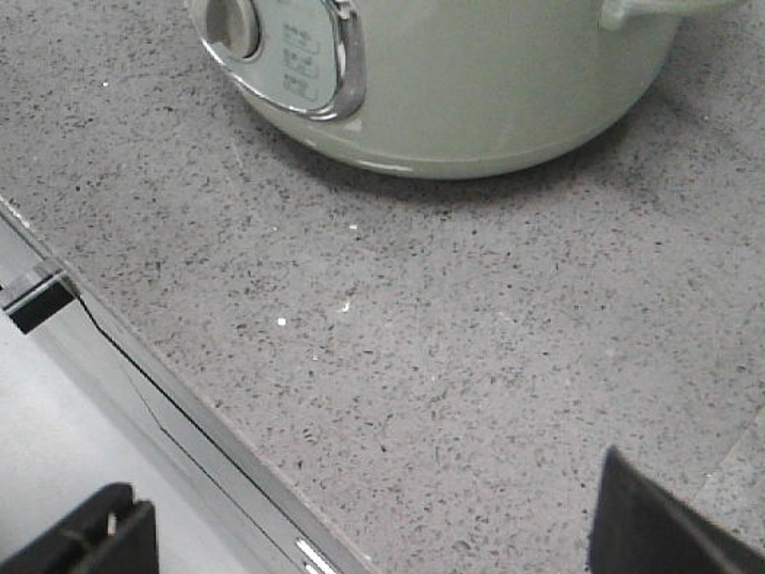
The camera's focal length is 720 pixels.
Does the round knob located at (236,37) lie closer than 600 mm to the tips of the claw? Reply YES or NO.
YES
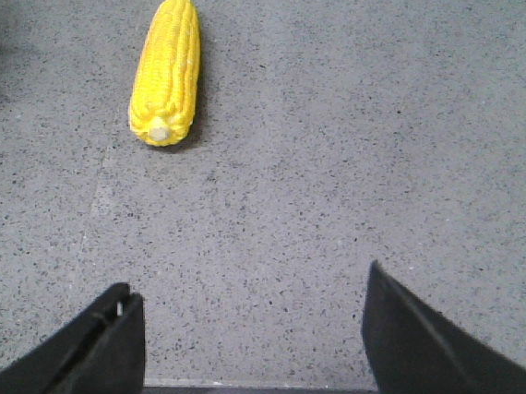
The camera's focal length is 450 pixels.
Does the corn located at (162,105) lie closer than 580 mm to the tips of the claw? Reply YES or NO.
YES
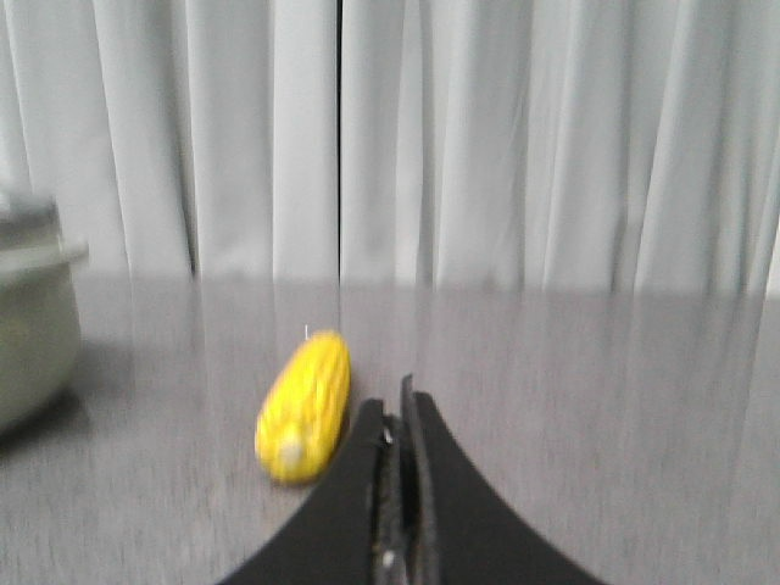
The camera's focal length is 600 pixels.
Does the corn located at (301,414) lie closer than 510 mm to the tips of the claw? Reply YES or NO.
YES
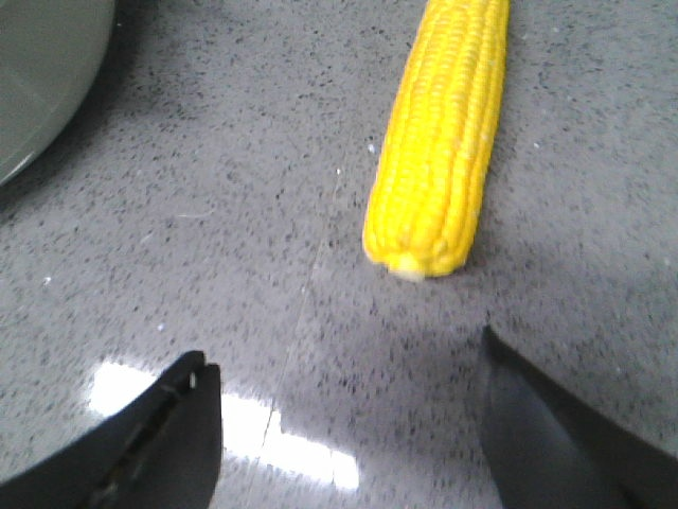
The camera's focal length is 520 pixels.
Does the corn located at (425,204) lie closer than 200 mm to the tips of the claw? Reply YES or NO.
YES
